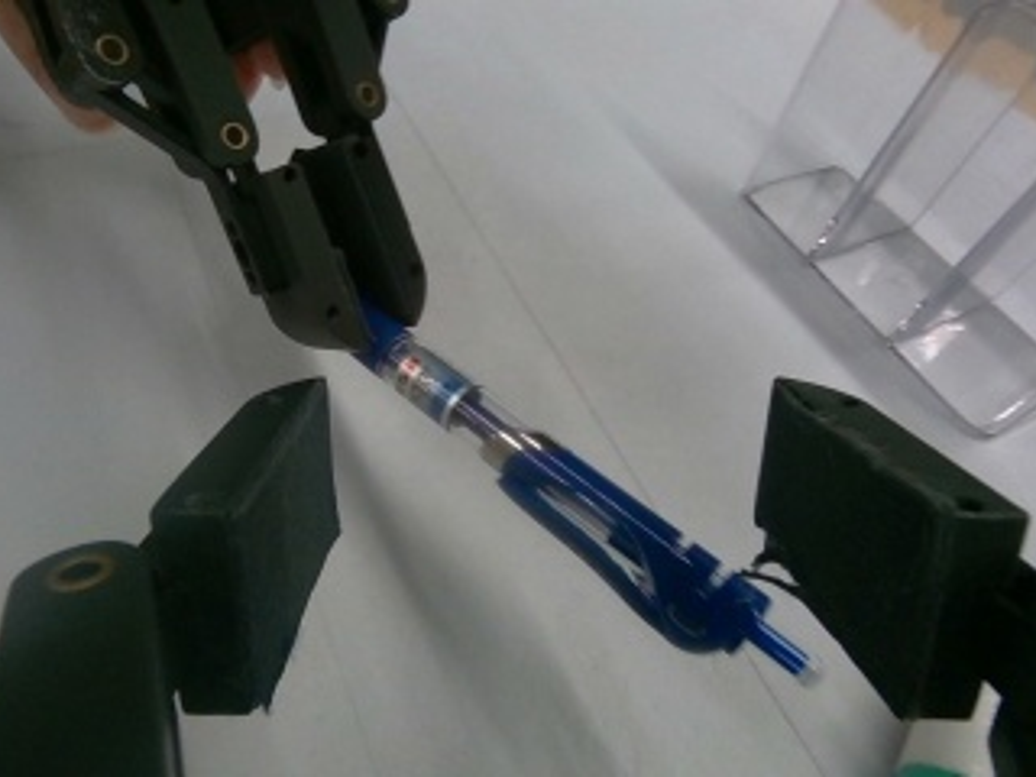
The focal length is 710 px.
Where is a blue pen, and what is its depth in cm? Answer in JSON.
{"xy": [697, 603], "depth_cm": 11.4}
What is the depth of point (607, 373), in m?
0.219
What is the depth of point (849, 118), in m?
0.227
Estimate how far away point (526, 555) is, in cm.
18.2
